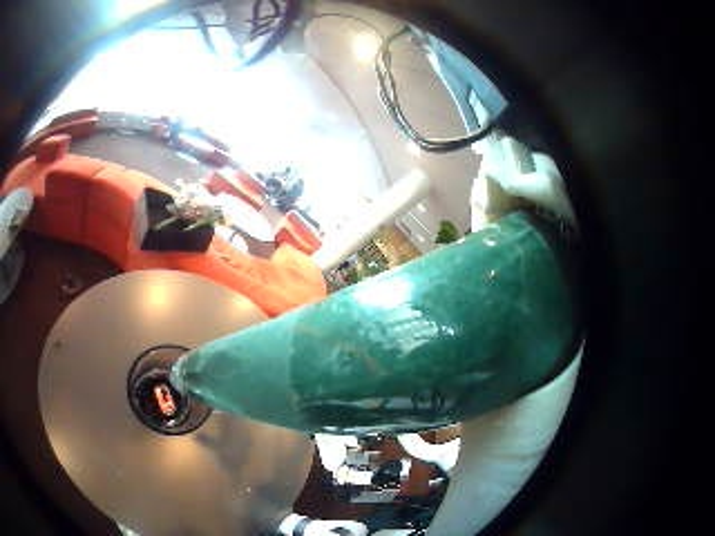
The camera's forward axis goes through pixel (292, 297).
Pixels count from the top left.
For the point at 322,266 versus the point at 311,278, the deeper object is the point at 322,266.
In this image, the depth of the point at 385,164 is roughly 3.2 metres.
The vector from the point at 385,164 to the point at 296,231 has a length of 3.2 metres.
